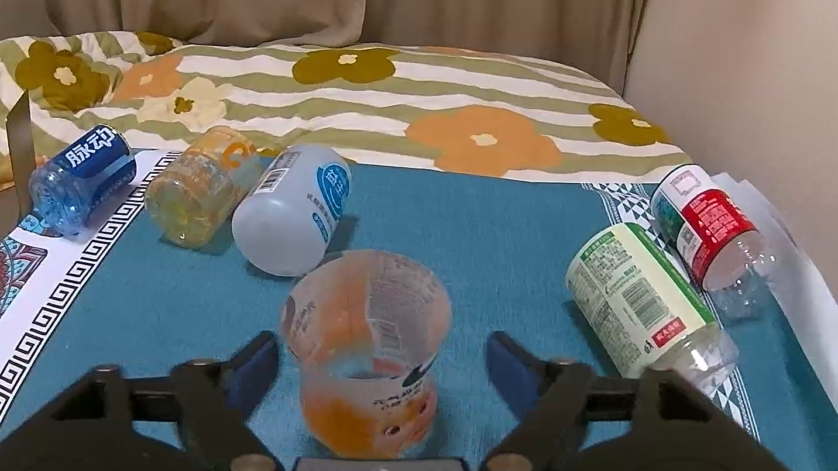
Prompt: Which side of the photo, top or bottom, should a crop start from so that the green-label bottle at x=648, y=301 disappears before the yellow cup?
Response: bottom

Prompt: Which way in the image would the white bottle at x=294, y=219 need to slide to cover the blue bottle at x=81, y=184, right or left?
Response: left

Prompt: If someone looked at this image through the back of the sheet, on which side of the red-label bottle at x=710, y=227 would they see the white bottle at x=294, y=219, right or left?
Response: right

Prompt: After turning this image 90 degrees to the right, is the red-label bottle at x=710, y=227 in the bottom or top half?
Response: bottom

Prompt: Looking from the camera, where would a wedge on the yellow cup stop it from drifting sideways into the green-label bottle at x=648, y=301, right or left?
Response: right

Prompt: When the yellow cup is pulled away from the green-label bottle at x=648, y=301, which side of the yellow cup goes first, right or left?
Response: left

